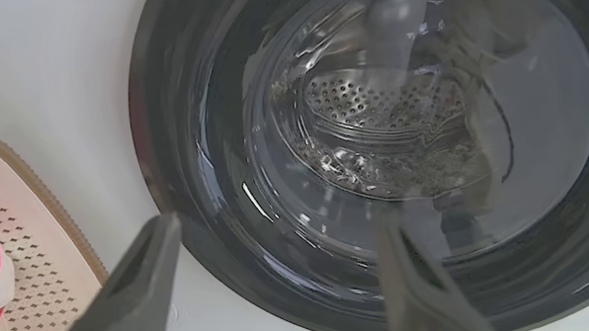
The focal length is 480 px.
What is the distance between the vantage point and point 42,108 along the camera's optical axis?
541 millimetres

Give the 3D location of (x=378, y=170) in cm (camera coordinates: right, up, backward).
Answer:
(9.7, -0.6, -57.5)

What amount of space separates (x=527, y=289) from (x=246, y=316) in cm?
36.7

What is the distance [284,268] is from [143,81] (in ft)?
0.90

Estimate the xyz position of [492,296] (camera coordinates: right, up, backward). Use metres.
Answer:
(0.224, -0.149, -0.547)

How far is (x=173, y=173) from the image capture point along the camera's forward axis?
53.9cm

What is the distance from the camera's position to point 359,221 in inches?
23.67

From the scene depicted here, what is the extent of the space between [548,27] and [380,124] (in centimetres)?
19.1

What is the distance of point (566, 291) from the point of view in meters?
0.51

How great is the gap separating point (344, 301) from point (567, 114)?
324mm

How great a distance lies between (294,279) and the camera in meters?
0.60

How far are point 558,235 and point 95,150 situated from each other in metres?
0.52

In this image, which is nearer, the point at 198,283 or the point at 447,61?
the point at 447,61

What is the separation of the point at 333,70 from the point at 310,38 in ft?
0.16

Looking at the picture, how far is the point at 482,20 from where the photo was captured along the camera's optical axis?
43.2 centimetres

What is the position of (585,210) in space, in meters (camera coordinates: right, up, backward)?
(0.285, -0.045, -0.476)

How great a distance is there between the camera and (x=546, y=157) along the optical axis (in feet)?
1.58

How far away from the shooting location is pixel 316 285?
0.60 meters

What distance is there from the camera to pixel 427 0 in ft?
1.43
